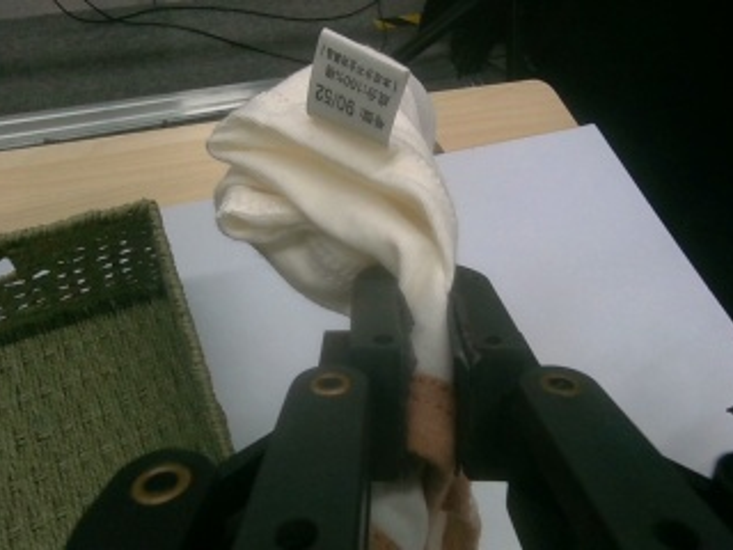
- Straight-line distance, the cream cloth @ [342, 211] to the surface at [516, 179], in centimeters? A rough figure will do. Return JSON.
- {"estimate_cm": 50}
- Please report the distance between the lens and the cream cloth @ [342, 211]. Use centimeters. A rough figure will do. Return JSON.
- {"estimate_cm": 10}
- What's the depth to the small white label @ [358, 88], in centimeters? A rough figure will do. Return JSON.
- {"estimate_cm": 10}
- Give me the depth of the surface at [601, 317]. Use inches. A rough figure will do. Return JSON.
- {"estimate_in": 20}
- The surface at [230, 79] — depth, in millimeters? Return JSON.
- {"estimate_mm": 1406}
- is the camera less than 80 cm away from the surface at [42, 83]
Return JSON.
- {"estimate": false}
